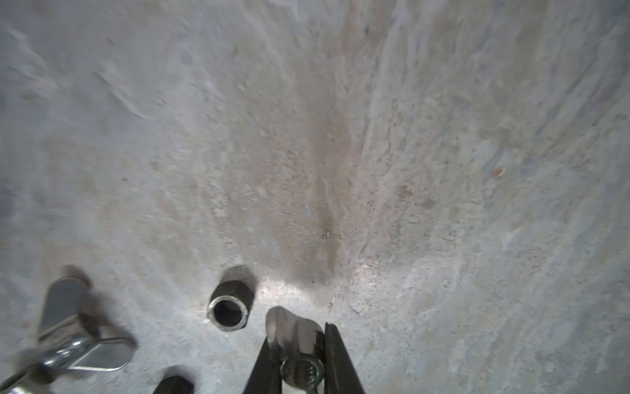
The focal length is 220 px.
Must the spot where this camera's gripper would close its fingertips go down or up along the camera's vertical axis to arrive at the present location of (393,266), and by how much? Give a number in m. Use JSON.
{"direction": "up", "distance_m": 0.024}

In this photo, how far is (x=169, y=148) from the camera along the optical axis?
0.103m

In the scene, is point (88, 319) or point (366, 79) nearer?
point (366, 79)

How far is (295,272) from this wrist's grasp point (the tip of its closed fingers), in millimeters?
31

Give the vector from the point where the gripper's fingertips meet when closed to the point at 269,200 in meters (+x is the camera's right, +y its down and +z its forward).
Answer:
(-0.016, -0.056, 0.014)

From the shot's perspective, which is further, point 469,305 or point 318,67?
point 469,305

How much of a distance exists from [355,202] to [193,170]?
79 millimetres

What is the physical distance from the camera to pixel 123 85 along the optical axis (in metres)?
0.097

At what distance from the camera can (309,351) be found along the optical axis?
7.3 centimetres

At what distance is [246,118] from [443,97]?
0.087 metres

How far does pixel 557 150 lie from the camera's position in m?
0.101

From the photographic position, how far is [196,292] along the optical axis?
0.398 ft

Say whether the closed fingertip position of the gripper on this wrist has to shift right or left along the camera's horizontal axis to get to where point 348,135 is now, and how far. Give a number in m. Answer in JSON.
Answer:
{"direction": "right", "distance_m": 0.021}

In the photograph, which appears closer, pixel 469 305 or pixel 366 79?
pixel 366 79

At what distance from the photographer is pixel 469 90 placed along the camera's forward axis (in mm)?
95

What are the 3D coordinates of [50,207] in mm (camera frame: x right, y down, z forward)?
(-127, -3, 110)

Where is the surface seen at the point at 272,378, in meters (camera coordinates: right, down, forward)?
(-0.009, 0.043, 0.061)

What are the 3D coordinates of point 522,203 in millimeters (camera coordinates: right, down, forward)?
(106, -4, 107)

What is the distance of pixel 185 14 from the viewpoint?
9.0 cm

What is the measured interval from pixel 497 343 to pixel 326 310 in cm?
10.1

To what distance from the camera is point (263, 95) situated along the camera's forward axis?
0.318ft

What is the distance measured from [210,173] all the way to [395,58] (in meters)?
0.094

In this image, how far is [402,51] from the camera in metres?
0.092

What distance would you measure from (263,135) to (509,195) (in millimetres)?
120

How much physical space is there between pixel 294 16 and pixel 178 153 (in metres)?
0.075
